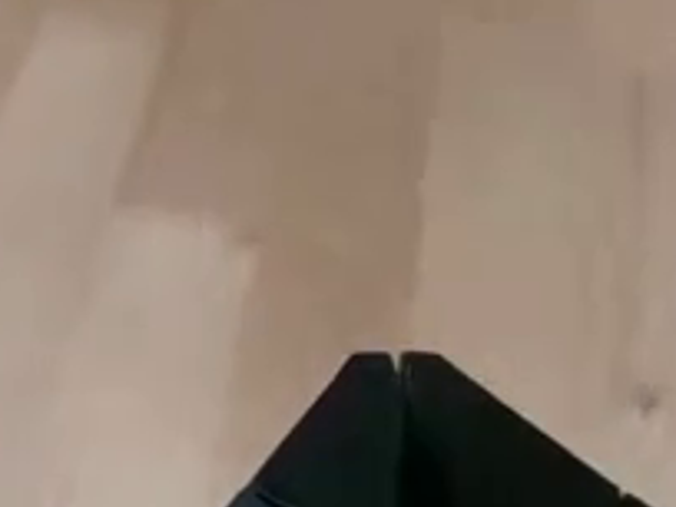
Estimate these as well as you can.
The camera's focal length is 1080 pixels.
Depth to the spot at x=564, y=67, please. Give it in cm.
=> 36.6 cm
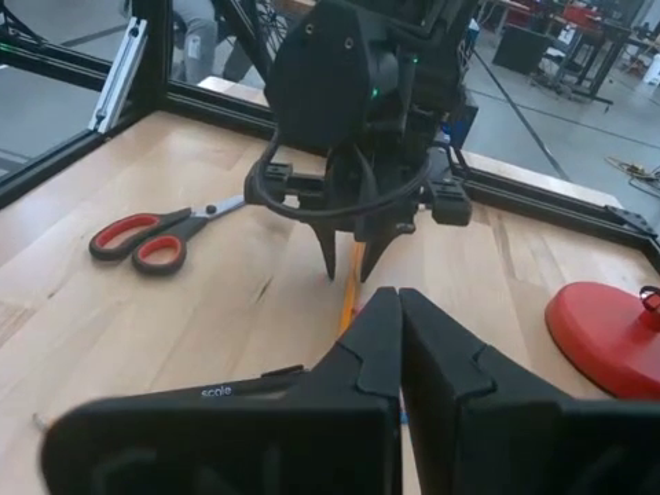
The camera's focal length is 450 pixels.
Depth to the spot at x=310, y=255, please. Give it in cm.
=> 43.0 cm
